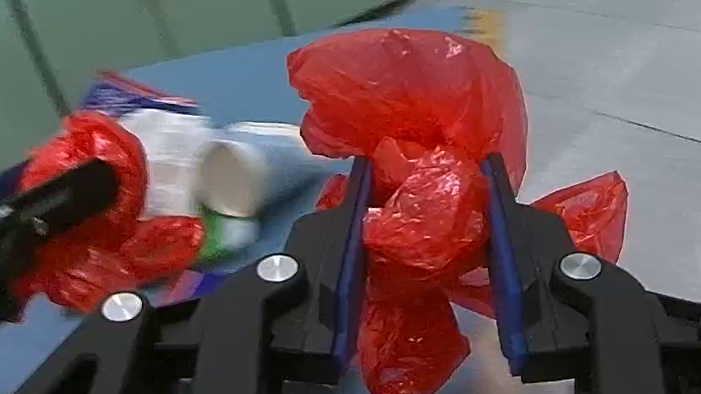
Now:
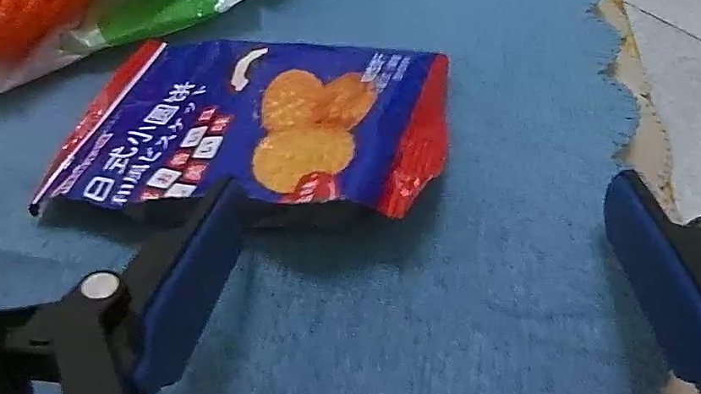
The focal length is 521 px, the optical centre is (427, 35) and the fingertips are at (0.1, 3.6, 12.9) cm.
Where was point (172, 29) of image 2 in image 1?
[204, 263]
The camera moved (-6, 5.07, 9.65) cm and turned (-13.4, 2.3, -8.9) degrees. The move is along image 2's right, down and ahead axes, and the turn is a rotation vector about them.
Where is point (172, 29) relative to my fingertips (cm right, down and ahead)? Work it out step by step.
Match in image 1: (204, 263)
Lens distortion: too large to triangulate
Estimated depth ≈ 19.3 cm
Right of the camera ≈ -10.3 cm
Down from the camera ≈ -0.3 cm
Offset = (right, down, depth) − fingertips = (-10.3, -0.3, 19.3) − (0.1, 3.6, 12.9) = (-10.4, -3.9, 6.4) cm
Between the fingers? no
